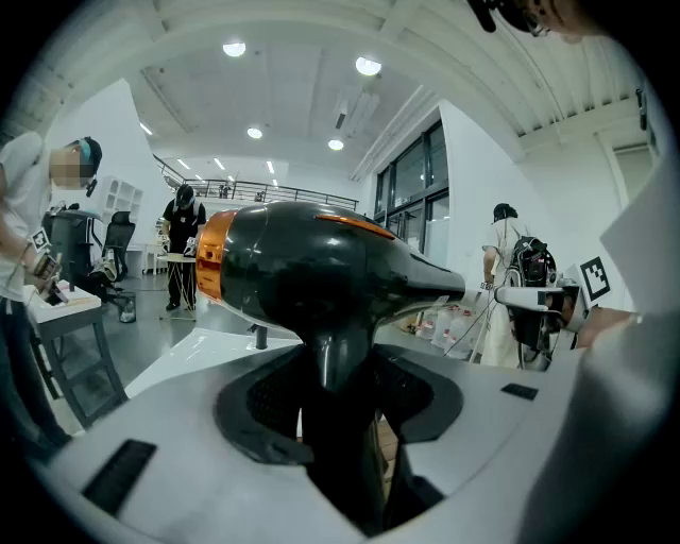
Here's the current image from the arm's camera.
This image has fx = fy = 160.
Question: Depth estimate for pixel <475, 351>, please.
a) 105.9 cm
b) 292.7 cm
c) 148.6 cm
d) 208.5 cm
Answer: a) 105.9 cm

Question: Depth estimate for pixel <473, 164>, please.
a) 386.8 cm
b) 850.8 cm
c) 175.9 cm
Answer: c) 175.9 cm

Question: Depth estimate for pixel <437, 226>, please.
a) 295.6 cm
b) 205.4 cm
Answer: a) 295.6 cm

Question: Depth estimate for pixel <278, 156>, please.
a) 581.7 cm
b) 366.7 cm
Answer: a) 581.7 cm

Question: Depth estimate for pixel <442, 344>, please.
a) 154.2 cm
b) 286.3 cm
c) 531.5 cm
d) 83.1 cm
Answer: a) 154.2 cm

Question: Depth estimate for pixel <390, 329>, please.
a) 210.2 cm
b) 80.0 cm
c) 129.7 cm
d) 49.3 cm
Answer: a) 210.2 cm

